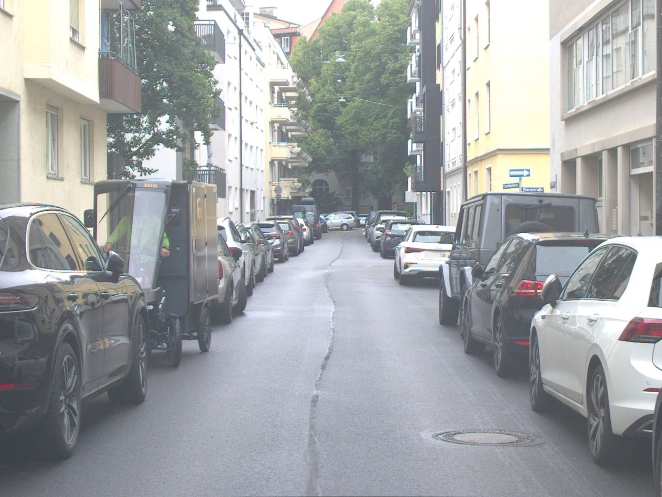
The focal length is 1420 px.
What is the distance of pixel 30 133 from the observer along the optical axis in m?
26.7

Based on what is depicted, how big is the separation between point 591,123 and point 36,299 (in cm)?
2635

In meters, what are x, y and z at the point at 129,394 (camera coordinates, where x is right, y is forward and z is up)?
(-1.66, 11.69, -1.19)

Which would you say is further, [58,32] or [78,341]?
[58,32]

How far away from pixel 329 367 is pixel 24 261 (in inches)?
257

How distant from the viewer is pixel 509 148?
51618 mm

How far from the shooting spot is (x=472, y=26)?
6913 cm

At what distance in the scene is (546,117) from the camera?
2034 inches

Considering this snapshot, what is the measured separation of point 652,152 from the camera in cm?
2714

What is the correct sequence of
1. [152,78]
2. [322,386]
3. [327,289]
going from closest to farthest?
[322,386], [327,289], [152,78]

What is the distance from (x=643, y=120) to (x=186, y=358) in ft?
48.9

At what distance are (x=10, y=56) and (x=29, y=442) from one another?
56.9 ft

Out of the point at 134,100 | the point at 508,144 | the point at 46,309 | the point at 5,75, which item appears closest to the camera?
the point at 46,309

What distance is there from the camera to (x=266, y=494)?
26.0ft

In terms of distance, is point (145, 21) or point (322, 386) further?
point (145, 21)

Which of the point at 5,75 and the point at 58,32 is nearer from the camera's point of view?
the point at 5,75

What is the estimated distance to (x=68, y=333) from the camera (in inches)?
338

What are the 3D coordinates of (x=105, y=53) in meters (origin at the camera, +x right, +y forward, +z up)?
(-5.09, 32.02, 4.37)

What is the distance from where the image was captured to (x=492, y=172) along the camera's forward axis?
57.7 m

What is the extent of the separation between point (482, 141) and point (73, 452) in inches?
2161

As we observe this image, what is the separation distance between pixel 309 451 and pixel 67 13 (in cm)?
1980

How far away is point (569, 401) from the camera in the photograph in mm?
11238

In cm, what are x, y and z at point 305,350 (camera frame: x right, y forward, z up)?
(-30, 1673, -119)
